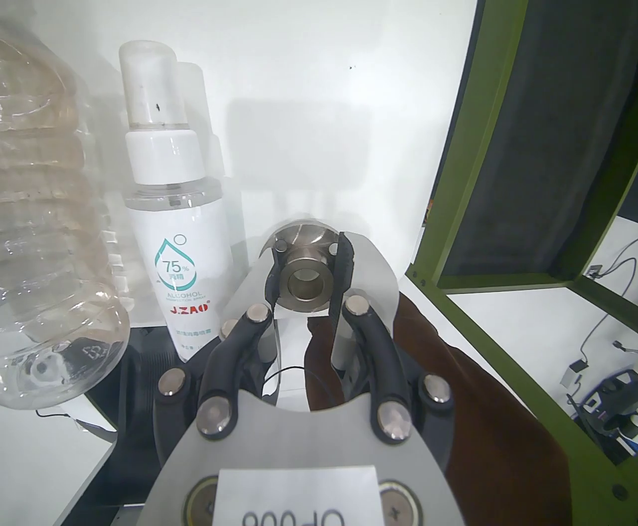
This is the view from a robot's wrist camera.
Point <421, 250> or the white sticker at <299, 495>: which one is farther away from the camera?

point <421, 250>

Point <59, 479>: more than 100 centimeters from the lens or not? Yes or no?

Yes

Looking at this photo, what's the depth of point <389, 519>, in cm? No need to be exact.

4

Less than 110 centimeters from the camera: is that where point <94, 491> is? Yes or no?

Yes

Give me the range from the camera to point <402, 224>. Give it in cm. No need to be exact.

15

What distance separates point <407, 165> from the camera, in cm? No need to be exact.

13

